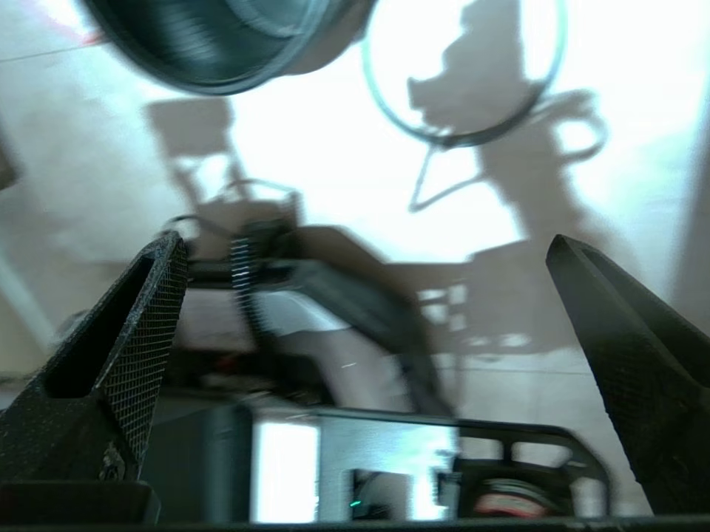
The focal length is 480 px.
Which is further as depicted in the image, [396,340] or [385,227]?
[385,227]

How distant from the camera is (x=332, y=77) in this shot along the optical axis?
2.196 ft

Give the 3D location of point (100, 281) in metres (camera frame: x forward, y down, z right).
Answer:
(0.940, 0.031, -0.519)

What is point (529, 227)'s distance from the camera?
72.0 cm

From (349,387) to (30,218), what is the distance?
0.73 meters

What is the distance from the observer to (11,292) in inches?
38.83

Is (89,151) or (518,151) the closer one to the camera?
(518,151)

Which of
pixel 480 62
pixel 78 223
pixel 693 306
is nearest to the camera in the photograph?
pixel 480 62

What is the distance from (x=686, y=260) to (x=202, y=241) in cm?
76.3

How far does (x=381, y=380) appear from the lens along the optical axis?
0.60m

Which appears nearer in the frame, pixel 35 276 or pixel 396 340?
pixel 396 340

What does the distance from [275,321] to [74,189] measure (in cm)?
53.0

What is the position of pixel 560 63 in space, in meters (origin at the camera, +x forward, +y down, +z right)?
(0.609, -0.255, 0.259)

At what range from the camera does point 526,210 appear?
0.71 metres

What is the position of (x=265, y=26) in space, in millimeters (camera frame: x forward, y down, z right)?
(620, -316, -118)

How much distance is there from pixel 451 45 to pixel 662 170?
0.32m

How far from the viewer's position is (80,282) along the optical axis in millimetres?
951

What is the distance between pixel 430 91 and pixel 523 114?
129mm

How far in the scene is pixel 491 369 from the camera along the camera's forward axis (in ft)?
2.83

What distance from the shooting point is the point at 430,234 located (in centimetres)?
75.7

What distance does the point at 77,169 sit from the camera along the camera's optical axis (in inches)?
32.24

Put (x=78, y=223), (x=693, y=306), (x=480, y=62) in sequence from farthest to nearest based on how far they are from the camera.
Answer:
(x=78, y=223) → (x=693, y=306) → (x=480, y=62)

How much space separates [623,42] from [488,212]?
10.44 inches
